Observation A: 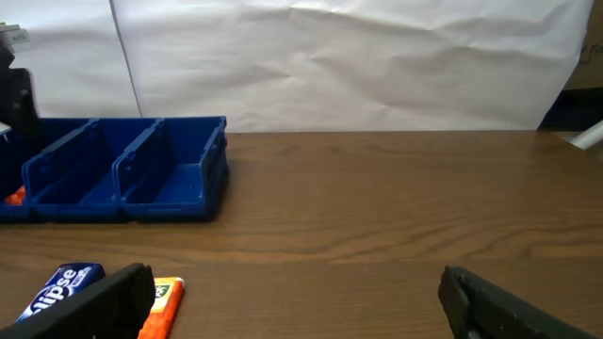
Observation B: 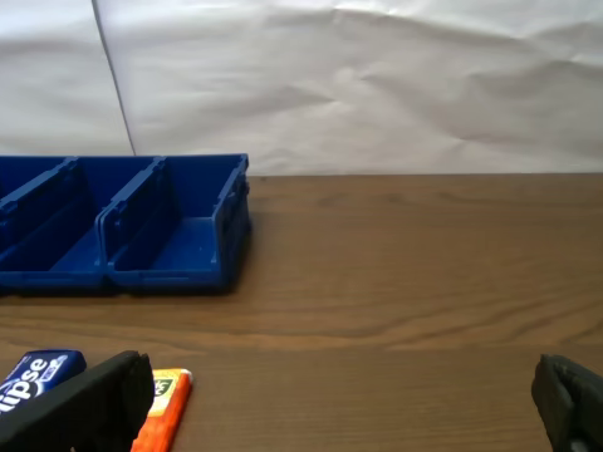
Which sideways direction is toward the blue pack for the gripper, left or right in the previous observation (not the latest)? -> left
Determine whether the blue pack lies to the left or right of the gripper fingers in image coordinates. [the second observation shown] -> left
